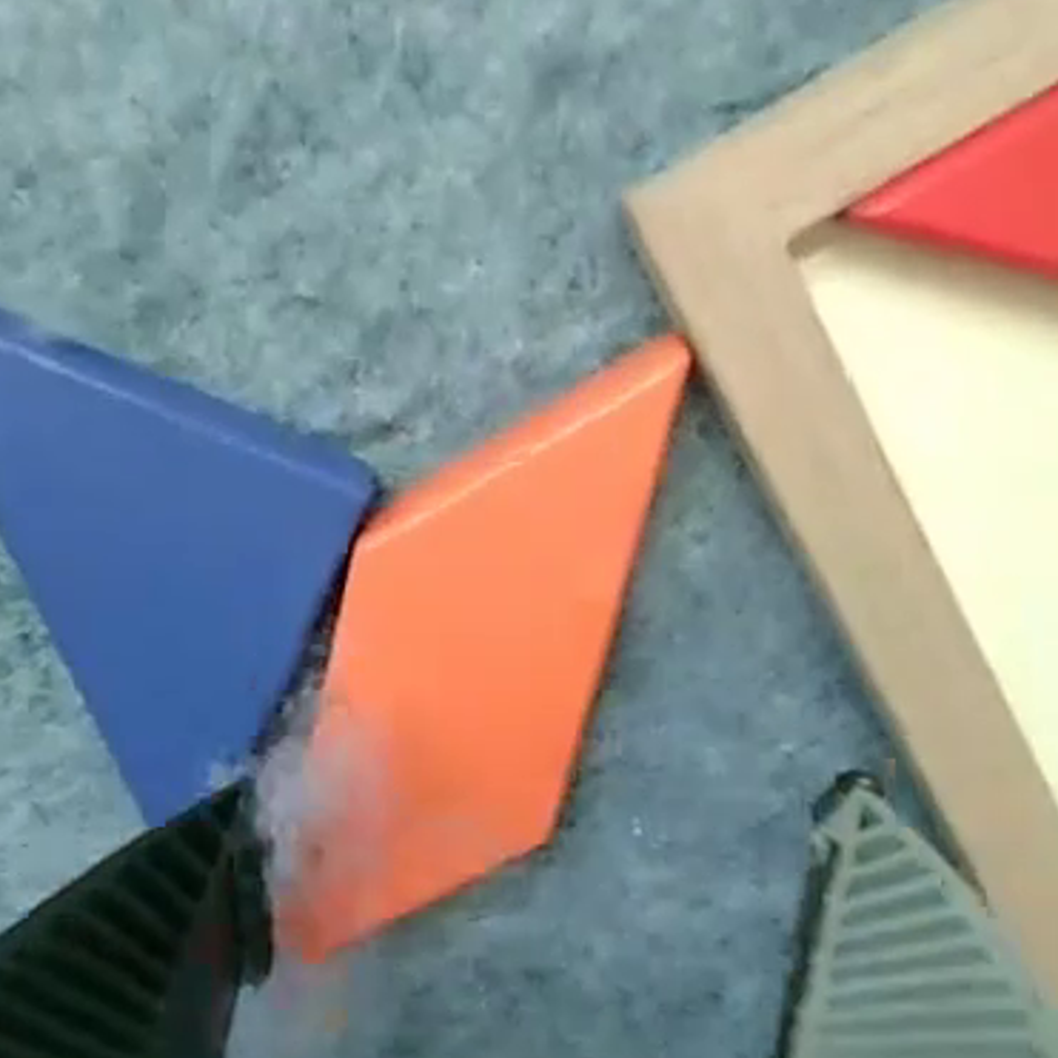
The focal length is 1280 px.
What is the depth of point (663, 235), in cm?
10.7
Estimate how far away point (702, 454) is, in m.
0.121
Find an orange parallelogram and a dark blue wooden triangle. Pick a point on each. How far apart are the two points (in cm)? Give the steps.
Orange parallelogram: pixel (491, 577), depth ≈ 11.7 cm
Dark blue wooden triangle: pixel (181, 529), depth ≈ 11.7 cm
Difference in the image plane ≈ 2.9 cm
Depth difference = 11.7 - 11.7 = 0.0 cm
Distance = √(difference in the image plane² + depth difference²) = √(2.9² + 0.0²) = 2.9 cm
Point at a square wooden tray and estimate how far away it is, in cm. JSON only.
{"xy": [1022, 520], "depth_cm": 11.9}
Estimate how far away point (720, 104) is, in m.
0.112
